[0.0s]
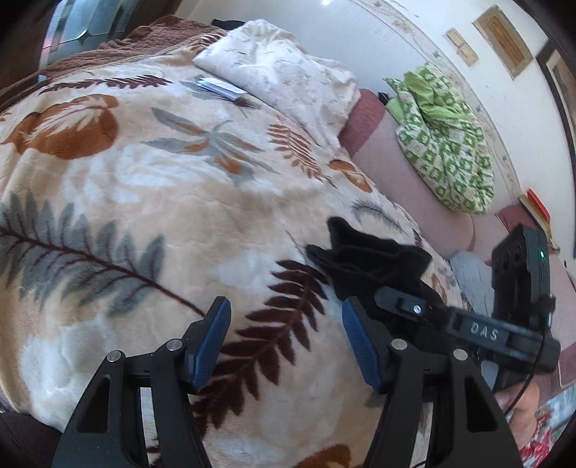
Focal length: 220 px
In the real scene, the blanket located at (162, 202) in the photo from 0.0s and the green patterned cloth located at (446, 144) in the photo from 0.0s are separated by 708 mm, point to point.
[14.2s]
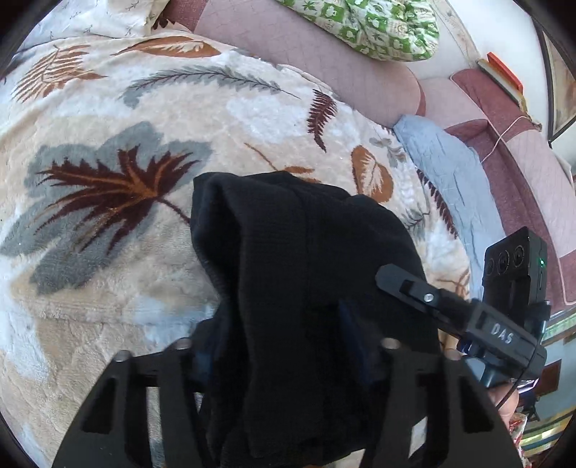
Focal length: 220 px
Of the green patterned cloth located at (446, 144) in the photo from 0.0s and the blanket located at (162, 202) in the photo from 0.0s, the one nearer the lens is the blanket.
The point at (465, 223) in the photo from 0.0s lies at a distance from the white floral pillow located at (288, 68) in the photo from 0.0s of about 812 mm.
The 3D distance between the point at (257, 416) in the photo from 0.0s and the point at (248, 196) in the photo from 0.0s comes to 172 mm.
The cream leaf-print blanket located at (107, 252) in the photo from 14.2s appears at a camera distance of 92 mm.
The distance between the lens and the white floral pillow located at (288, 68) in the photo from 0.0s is 369 mm.
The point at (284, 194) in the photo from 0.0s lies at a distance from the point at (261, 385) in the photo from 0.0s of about 189 mm.
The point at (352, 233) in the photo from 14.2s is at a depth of 131 mm.
